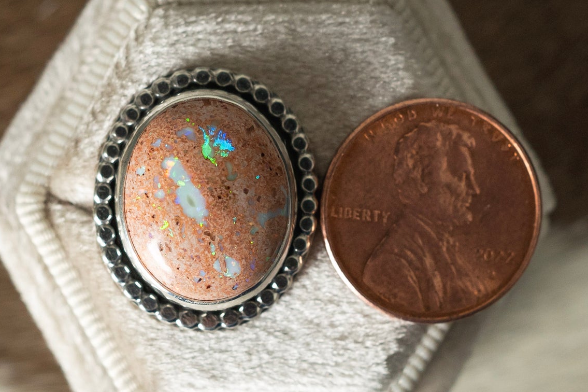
(1) Say the depth of the coin rim.
Options: 8.4 centimetres | 17.2 centimetres | 4.1 centimetres
Solution: 8.4 centimetres
(2) Check whether the distance from the camera to the ring at (206, 197) is below 3 centimetres.
Options: No | Yes
Solution: No
(3) Now find how far the oval opal stone at (208, 199) is from the coin rim at (493, 124).
Options: 9.5 centimetres | 4.0 centimetres | 6.2 centimetres | 2.6 centimetres
Solution: 2.6 centimetres
(4) Give me the depth of the oval opal stone.
Options: 7.7 centimetres | 16.2 centimetres
Solution: 7.7 centimetres
(5) Camera distance of pixel (295, 238)?
Options: 4.4 centimetres | 15.7 centimetres | 2.3 centimetres | 8.3 centimetres
Solution: 8.3 centimetres
(6) Compute the depth of the silver bezel setting at (114, 197) in camera coordinates.
Options: 8.2 centimetres | 13.1 centimetres
Solution: 8.2 centimetres
